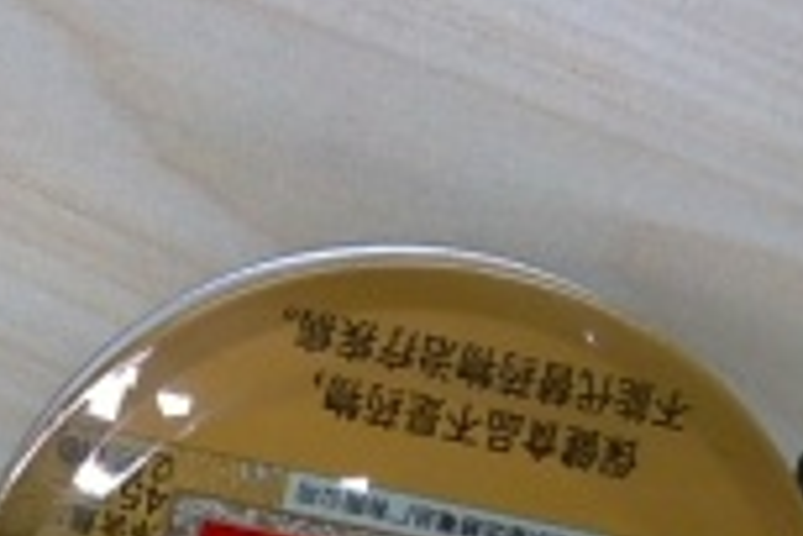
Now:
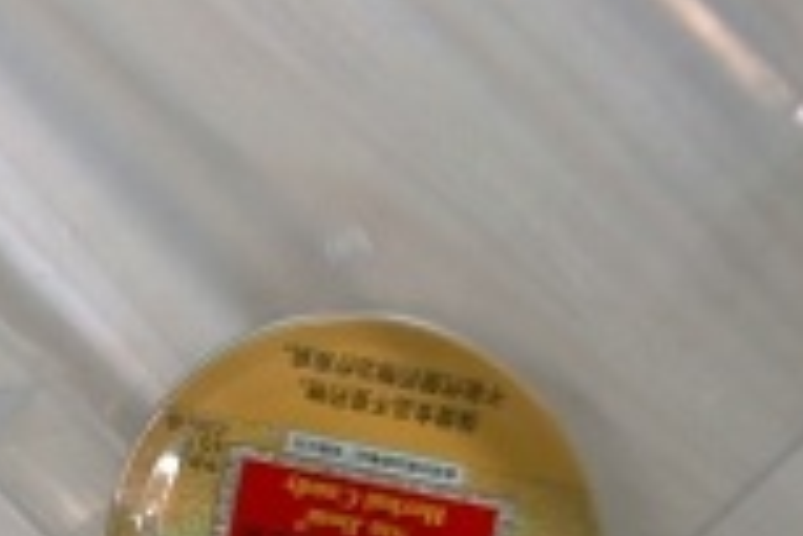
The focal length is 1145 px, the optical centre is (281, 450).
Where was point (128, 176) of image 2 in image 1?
out of view
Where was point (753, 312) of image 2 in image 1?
out of view
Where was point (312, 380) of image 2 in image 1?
moved
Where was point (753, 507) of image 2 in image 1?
out of view
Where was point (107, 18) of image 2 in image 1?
out of view
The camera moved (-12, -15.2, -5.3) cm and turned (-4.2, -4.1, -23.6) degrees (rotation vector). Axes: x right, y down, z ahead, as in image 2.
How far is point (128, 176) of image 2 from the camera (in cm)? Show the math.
Same point in image 1: out of view, so can't triangulate
Depth: about 18.1 cm
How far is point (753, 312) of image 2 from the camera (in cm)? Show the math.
Same point in image 1: out of view, so can't triangulate
Depth: about 17.6 cm
